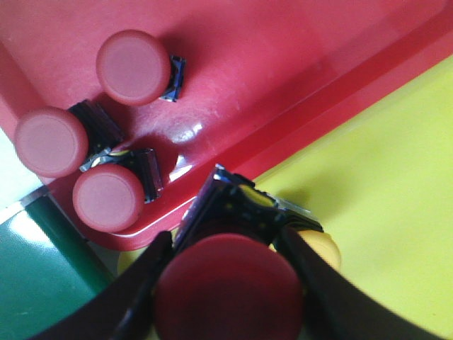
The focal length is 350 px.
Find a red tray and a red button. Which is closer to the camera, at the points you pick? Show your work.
Red tray: pixel (279, 71), depth ≈ 25.5 cm
Red button: pixel (51, 138), depth ≈ 18.7 cm
Comparison: 18.7 < 25.5
Answer: red button
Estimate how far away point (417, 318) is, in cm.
29.1
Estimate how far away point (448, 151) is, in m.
0.267
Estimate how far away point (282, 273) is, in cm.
7.8
